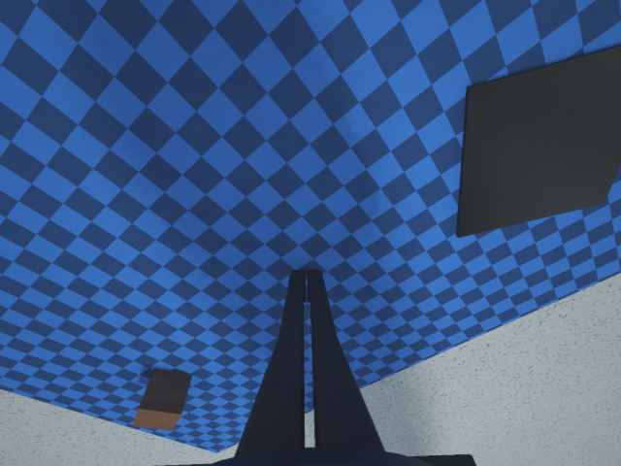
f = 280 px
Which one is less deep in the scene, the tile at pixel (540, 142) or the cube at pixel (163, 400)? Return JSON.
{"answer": "tile"}

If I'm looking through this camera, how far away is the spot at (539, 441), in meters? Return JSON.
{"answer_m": 0.346}

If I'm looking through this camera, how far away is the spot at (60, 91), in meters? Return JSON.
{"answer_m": 0.098}

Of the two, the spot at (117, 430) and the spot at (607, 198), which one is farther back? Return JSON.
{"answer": "spot at (117, 430)"}

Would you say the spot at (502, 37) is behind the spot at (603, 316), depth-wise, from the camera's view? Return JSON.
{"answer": false}

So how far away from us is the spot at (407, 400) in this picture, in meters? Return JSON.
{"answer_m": 0.256}

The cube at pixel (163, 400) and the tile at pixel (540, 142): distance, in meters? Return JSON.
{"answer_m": 0.253}

